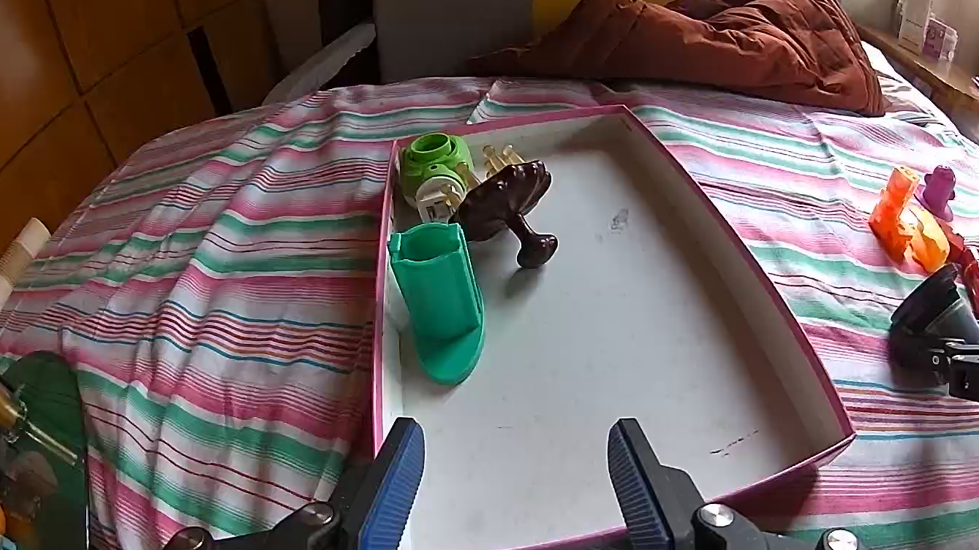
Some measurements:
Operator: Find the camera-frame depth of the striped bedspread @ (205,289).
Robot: About 11.2 in.
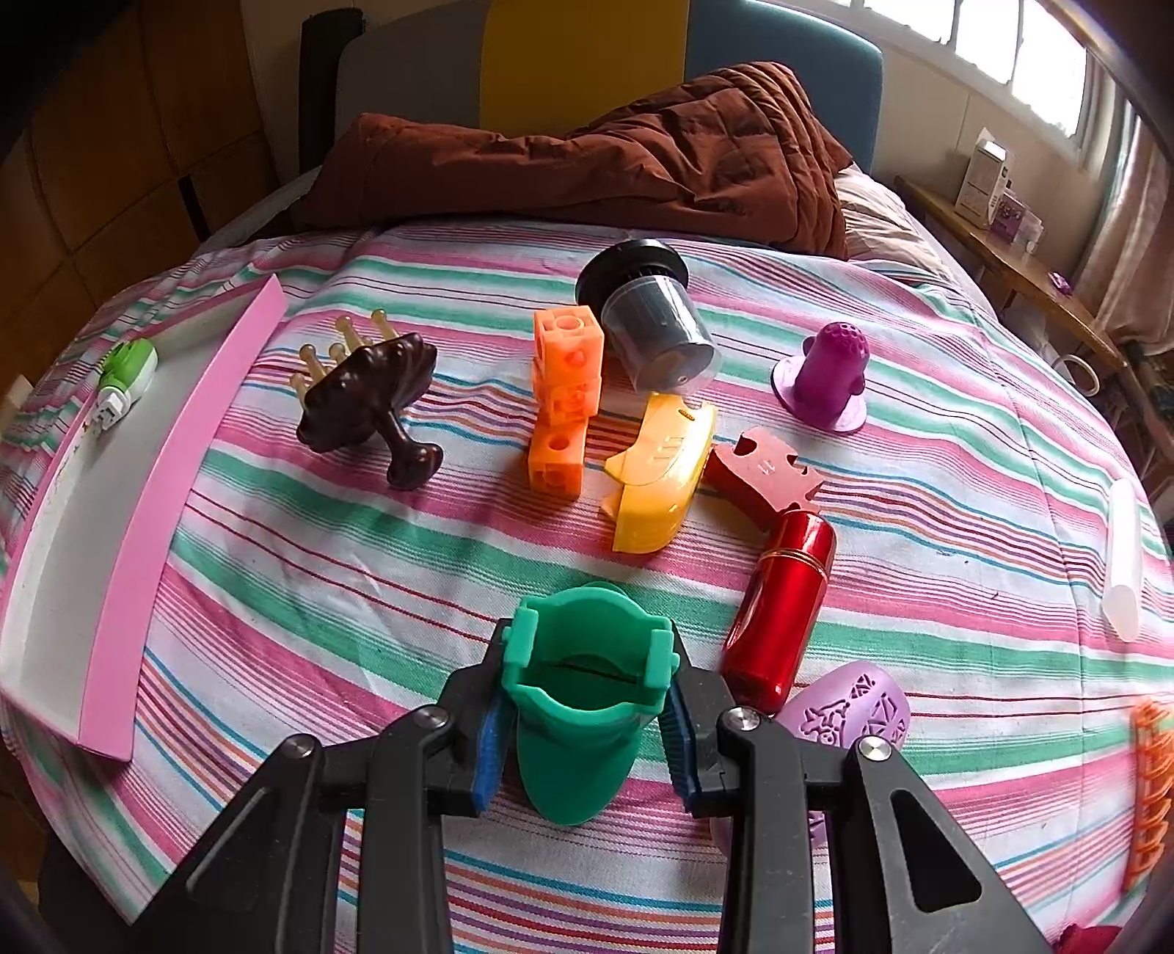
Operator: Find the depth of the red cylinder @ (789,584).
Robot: About 5.0 in.
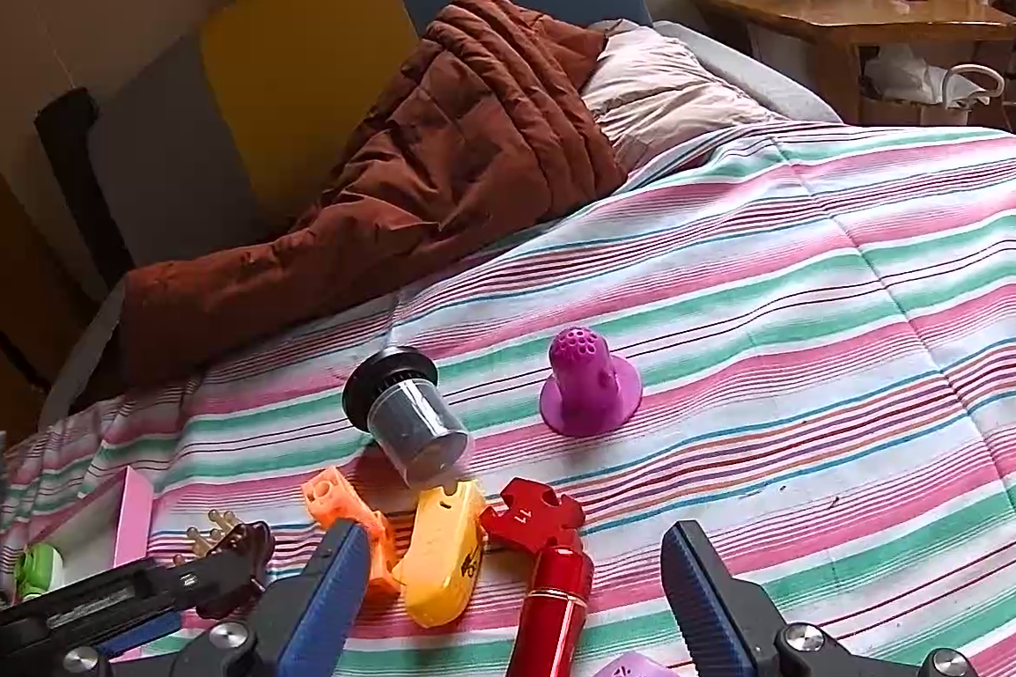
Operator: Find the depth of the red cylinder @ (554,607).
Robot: About 7.7 in.
